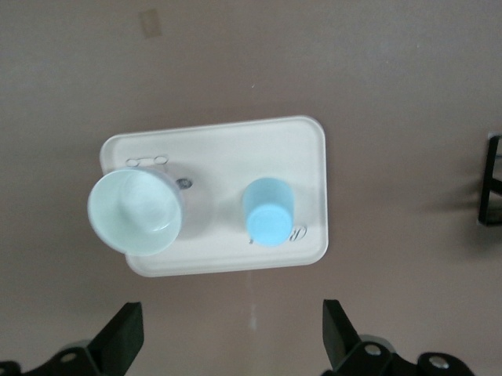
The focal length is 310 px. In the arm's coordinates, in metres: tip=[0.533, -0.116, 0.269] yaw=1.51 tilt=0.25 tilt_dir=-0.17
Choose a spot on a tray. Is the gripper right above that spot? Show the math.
Tray: pixel (234, 153)
Where the gripper would land: (251, 170)
Offset right in the picture ≈ -0.022 m
Offset up in the picture ≈ 0.025 m
Picture right, in the arm's axes = (cos(yaw), sin(yaw)) = (cos(1.51), sin(1.51)) = (0.061, 0.998)
Picture up, in the arm's axes = (-sin(yaw), cos(yaw)) = (-0.998, 0.061)
Move = offset right × picture right + offset up × picture up = -0.022 × (0.061, 0.998) + 0.025 × (-0.998, 0.061) = (-0.026, -0.020) m
New position = tip + move = (0.533, -0.116) + (-0.026, -0.020) = (0.507, -0.136) m
Distance to move = √((-0.026)² + (-0.020)²) = 0.033 m
Lined up (within 0.02 m)? 0.033 ≥ 0.02, so no
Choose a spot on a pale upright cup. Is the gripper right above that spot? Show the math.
Pale upright cup: pixel (134, 211)
Where the gripper would land: (251, 170)
Offset right in the picture ≈ -0.166 m
Offset up in the picture ≈ -0.054 m
Picture right, in the arm's axes = (cos(yaw), sin(yaw)) = (cos(1.51), sin(1.51)) = (0.061, 0.998)
Picture up, in the arm's axes = (-sin(yaw), cos(yaw)) = (-0.998, 0.061)
Move = offset right × picture right + offset up × picture up = -0.166 × (0.061, 0.998) + (-0.054) × (-0.998, 0.061) = (0.044, -0.169) m
New position = tip + move = (0.533, -0.116) + (0.044, -0.169) = (0.577, -0.285) m
Distance to move = √(0.044² + (-0.169)²) = 0.175 m
Lined up (within 0.02 m)? 0.175 ≥ 0.02, so no
